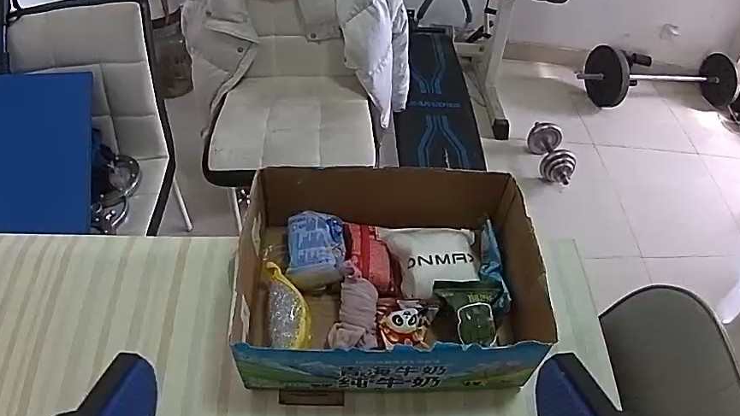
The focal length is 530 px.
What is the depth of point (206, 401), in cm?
56.2
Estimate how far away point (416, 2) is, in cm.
213.2
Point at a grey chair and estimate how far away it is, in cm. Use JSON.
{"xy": [679, 379], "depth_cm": 50.9}
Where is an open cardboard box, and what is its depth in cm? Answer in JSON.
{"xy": [388, 372], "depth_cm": 53.1}
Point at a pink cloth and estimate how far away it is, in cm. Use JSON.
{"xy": [355, 313], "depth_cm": 60.0}
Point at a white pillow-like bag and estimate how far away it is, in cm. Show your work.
Location: (429, 263)
Endpoints: (398, 264), (478, 262)
Apparent size = sqrt((478 - 398)^2 + (264 - 262)^2) = 80 px
True size ≈ 10.1 cm
Distance = focal length * true size / apparent size = 530 * 10.1 / 80 = 66.9 cm
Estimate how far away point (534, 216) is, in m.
1.719
